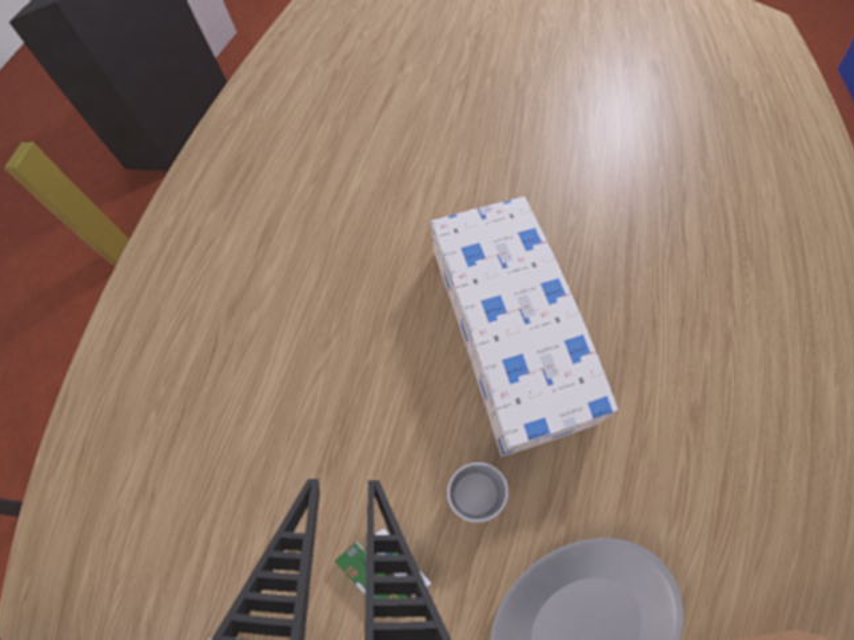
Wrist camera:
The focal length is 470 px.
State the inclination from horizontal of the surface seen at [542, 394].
0°
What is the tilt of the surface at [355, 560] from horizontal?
0°
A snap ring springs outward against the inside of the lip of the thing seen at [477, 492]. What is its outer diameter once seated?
5.0 centimetres
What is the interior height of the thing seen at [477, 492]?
4.3 centimetres
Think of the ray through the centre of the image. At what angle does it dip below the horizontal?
67°
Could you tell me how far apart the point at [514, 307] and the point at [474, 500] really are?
18.8 centimetres
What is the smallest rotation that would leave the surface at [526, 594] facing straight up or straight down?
21°
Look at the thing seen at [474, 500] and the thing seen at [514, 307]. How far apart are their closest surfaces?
1.8 centimetres
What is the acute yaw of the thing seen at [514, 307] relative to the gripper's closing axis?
76°
